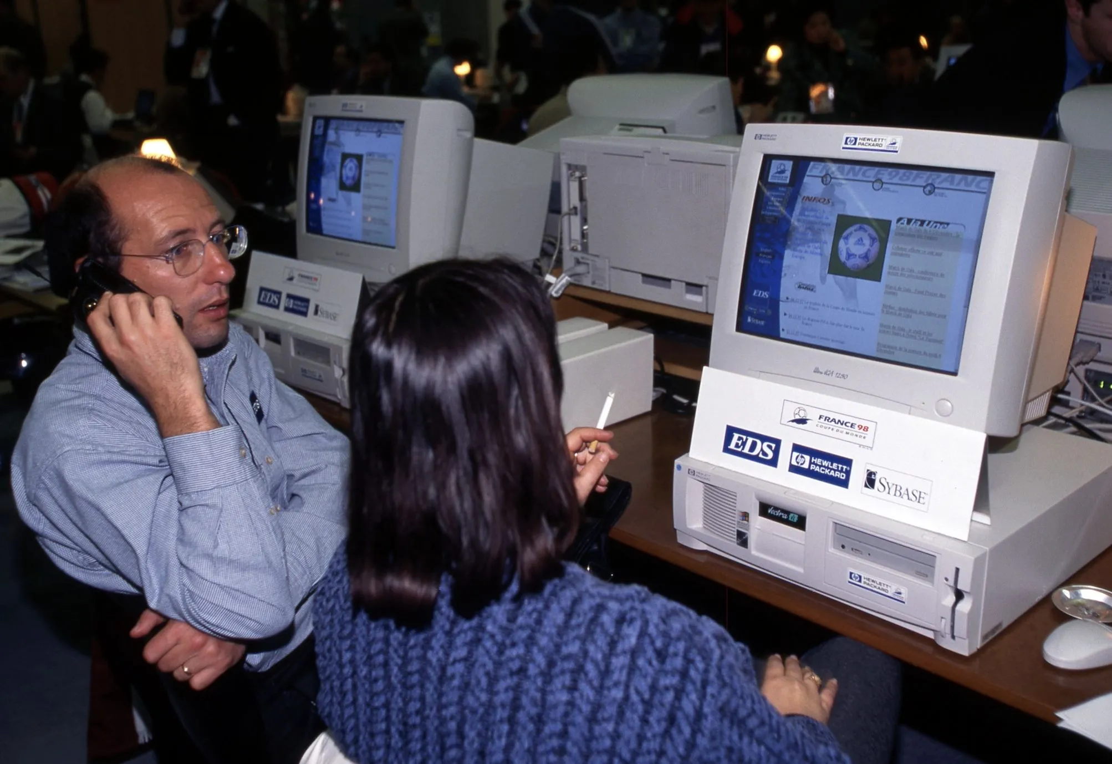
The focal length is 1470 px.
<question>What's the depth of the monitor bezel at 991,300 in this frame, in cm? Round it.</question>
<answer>It's roughly 159 centimeters from the lens.</answer>
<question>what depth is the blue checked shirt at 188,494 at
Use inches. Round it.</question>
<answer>Depth: 63 inches.</answer>
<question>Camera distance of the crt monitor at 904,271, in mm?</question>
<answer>Maybe 1666 millimeters.</answer>
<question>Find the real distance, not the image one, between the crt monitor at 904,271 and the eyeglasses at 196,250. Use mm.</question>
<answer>It's about 850 millimeters.</answer>
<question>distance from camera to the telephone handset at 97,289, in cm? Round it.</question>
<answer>I'd say 171 centimeters.</answer>
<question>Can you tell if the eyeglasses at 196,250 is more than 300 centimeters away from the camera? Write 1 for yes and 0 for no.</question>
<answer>0</answer>
